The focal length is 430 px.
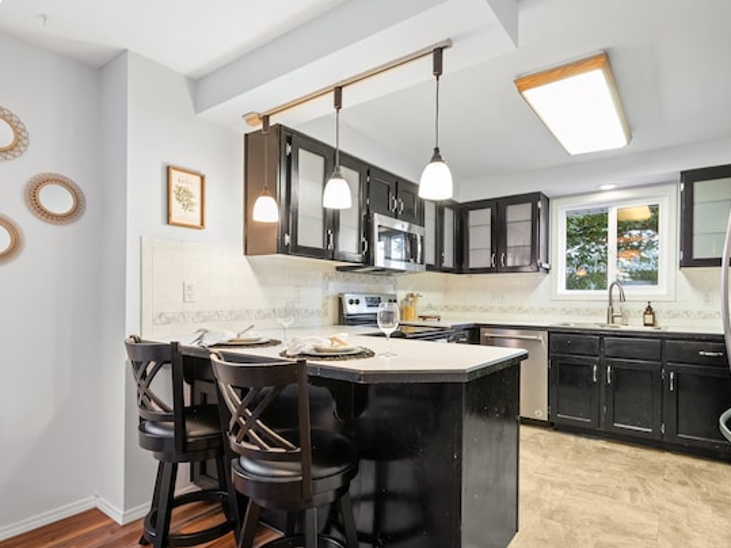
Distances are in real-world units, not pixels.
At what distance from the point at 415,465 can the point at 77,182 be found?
2.24 meters

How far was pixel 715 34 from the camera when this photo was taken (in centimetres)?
203

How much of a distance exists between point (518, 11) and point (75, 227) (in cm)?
243

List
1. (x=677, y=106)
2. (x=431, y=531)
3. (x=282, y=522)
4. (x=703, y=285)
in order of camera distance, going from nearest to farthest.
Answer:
1. (x=431, y=531)
2. (x=282, y=522)
3. (x=677, y=106)
4. (x=703, y=285)

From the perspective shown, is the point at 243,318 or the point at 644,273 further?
the point at 644,273

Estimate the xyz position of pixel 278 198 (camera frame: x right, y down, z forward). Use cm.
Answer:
(-54, -47, 272)

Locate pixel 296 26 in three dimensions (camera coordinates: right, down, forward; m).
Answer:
(-0.33, -1.18, 2.07)

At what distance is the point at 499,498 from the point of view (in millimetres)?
1752

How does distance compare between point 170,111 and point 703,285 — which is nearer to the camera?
point 170,111

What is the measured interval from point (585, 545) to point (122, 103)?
10.4ft

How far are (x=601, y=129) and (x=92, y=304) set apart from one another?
334cm

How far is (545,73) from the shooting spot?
230cm

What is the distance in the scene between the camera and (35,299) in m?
2.20

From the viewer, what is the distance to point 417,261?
3.98 m

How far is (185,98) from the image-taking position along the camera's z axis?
2.57m

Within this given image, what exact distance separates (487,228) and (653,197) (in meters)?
1.53

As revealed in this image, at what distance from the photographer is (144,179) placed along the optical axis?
92.7 inches

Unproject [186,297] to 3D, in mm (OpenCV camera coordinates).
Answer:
(-1036, 138, 2537)

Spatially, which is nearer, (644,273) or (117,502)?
(117,502)

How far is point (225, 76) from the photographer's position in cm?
244

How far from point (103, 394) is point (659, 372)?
148 inches

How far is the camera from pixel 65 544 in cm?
204

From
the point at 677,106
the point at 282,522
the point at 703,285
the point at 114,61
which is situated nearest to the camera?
the point at 282,522
